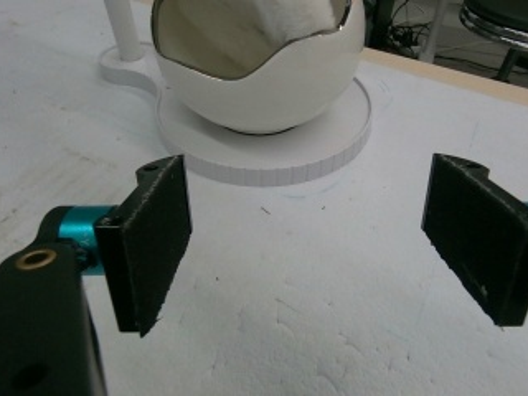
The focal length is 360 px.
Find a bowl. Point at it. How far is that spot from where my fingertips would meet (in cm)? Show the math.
Where the fingertips would meet: at (306, 218), depth ≈ 11.2 cm
Bowl: at (233, 78), depth ≈ 19.0 cm
Forward = object depth − fingertip depth = 19.0 − 11.2 = 7.8 cm
Right of the fingertips ≈ -3.3 cm
Down from the fingertips ≈ -7.0 cm
Distance = √(forward² + right² + down²) = √(7.8² + (-3.3)² + (-7.0)²) = 11.0 cm
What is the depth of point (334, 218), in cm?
21.5
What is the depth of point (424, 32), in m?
1.825
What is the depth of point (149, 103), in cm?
29.9
